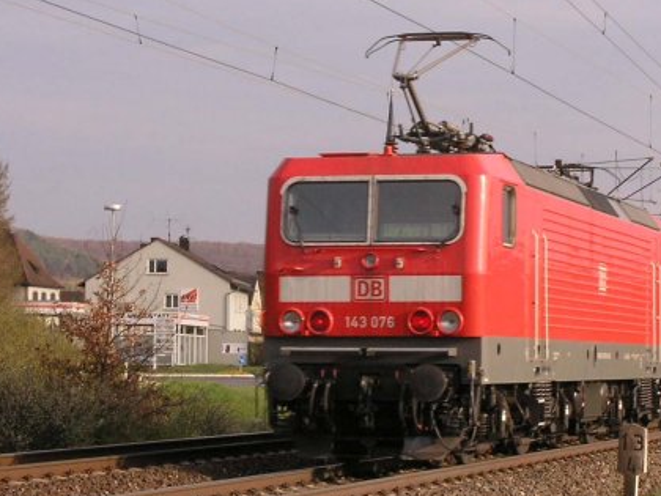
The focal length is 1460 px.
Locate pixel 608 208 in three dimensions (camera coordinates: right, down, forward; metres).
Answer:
(4.09, -0.58, 21.33)

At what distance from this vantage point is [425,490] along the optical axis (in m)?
15.3

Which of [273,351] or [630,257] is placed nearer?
[273,351]

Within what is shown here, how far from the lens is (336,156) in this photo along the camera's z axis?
16973 mm

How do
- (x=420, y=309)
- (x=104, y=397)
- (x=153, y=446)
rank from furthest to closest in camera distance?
(x=104, y=397) > (x=153, y=446) > (x=420, y=309)

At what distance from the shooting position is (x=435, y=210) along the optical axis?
53.2 ft

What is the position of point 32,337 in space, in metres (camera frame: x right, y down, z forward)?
(-5.58, 1.70, 28.32)

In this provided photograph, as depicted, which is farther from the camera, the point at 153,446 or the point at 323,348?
the point at 153,446

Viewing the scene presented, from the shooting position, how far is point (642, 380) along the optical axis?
75.0 feet

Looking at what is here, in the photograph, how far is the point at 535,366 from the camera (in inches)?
689

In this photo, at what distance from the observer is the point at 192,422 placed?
86.0 feet

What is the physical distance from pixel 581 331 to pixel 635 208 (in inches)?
212

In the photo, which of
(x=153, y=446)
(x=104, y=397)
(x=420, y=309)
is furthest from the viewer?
(x=104, y=397)

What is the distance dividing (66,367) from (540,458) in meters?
9.38

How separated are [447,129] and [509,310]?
2581 mm

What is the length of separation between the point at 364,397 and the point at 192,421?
10.6 meters

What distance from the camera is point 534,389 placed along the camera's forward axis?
18581 mm

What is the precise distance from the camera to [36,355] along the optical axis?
27.0 meters

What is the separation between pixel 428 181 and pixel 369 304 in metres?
1.52

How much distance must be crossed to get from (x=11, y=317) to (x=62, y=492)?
46.2 feet

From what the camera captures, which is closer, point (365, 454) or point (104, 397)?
point (365, 454)

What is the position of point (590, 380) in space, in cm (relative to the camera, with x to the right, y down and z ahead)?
(355, 181, 1969)

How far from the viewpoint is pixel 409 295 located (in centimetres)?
1617
